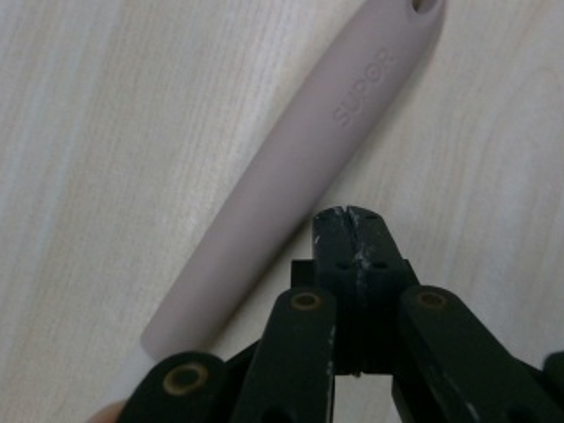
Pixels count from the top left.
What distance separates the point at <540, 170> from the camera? 11.5 centimetres
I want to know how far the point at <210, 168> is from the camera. 12.3 centimetres
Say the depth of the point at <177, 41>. 12.4 centimetres
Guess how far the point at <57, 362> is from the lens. 12.5 centimetres
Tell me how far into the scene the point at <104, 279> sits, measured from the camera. 12.4 centimetres
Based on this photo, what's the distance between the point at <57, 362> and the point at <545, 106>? 17.5 centimetres
